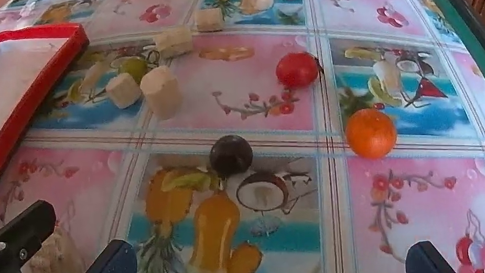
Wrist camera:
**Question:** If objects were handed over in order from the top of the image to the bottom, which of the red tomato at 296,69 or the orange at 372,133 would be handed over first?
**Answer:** the red tomato

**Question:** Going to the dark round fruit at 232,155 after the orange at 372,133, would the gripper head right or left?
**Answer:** left

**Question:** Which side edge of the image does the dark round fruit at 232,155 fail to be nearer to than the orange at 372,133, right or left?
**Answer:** right

